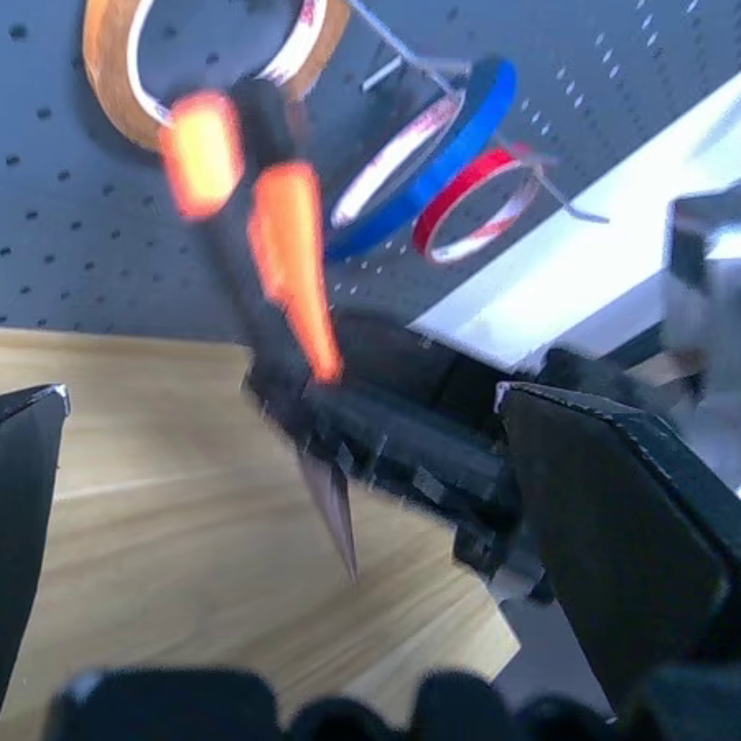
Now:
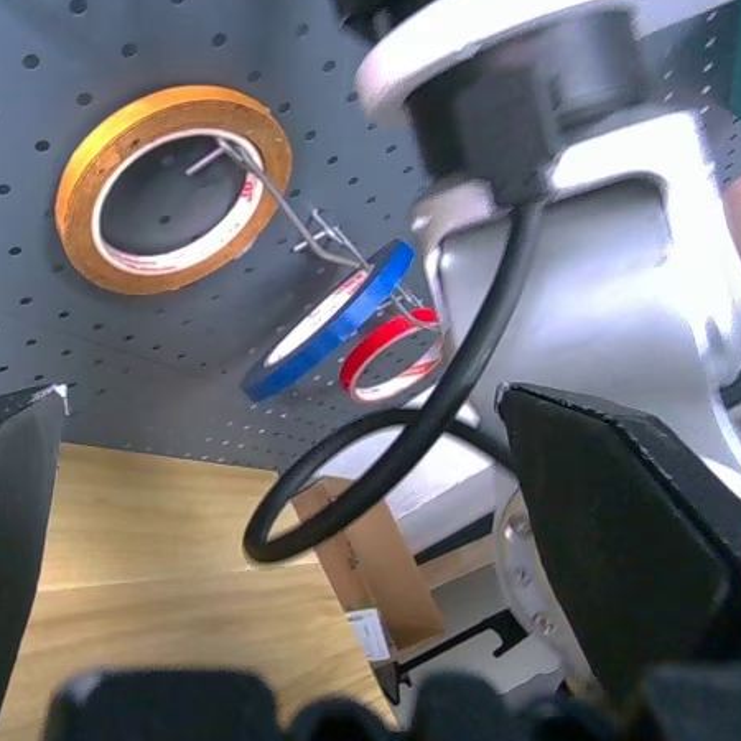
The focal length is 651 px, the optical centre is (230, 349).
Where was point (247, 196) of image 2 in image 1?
[307, 21]
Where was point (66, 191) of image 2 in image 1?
[93, 27]
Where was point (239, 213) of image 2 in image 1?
[299, 43]
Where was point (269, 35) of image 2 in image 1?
out of view
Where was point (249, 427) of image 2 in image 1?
hidden
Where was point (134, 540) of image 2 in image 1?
[208, 431]
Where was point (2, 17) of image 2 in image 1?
out of view
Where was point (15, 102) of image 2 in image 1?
out of view
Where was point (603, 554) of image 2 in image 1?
on the gripper
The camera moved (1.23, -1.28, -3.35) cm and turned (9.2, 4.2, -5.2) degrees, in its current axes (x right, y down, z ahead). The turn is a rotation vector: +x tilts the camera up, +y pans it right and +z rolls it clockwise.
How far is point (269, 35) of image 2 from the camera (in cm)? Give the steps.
Same point in image 1: out of view, so can't triangulate
Depth ≈ 23.9 cm
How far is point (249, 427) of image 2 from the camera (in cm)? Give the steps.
Same point in image 1: hidden, so can't triangulate
Depth ≈ 51.5 cm
